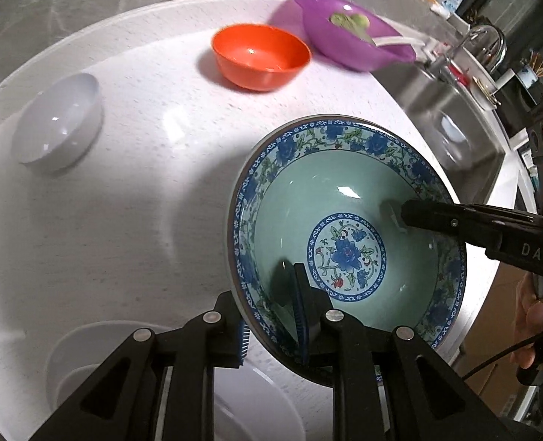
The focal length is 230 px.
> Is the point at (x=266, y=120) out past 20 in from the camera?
No.
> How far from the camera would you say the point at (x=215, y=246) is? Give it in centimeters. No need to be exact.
15
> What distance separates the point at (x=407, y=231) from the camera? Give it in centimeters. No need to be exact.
13
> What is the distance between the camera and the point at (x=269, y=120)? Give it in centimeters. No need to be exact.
20
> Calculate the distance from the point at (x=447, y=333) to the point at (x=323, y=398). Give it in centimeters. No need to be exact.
10
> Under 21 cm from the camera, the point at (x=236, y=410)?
Yes.
